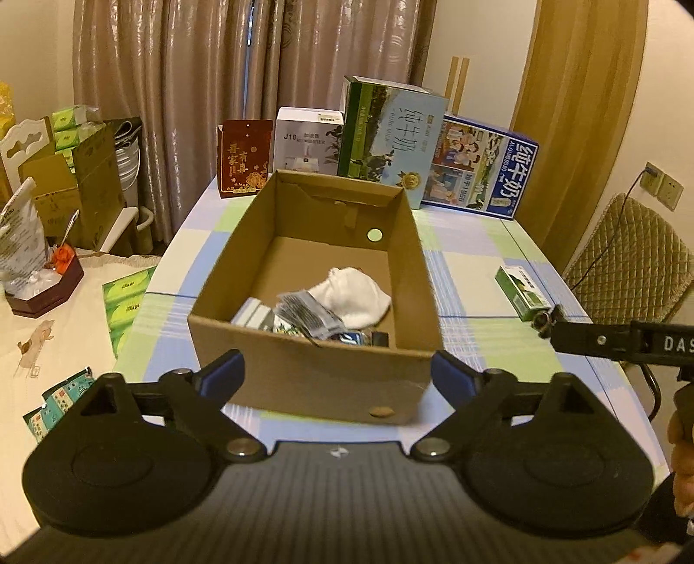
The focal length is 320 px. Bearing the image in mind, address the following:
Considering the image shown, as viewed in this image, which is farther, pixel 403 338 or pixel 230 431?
pixel 403 338

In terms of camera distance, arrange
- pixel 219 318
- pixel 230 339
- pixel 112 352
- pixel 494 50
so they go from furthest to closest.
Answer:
pixel 494 50, pixel 112 352, pixel 219 318, pixel 230 339

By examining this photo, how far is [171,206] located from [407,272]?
5.316 feet

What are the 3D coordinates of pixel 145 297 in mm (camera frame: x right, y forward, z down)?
(-285, 417, 34)

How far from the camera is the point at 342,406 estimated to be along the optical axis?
0.299m

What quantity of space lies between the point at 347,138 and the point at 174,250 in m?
0.394

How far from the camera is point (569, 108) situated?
2.201ft

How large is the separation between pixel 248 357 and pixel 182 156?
1.558 metres

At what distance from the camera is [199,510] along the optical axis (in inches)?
1.57

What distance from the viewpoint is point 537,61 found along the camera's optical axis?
0.593m

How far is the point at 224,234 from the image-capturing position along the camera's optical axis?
1.841 ft

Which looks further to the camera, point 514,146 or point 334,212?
point 514,146

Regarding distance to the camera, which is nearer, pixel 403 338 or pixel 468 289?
pixel 403 338

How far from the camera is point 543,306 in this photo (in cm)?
46.9

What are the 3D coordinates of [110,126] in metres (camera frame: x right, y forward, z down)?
(-0.928, 0.967, -0.603)

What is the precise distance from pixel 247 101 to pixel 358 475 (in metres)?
1.580

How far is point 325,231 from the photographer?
22.09 inches

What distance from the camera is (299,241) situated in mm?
571

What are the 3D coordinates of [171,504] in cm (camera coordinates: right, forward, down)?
(-2.9, 3.9, 3.9)

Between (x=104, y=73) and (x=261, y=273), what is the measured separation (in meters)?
1.661

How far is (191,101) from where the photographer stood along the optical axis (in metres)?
1.309

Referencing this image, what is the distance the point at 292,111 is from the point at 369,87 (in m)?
0.168

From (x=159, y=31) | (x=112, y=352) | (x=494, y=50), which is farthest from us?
(x=159, y=31)
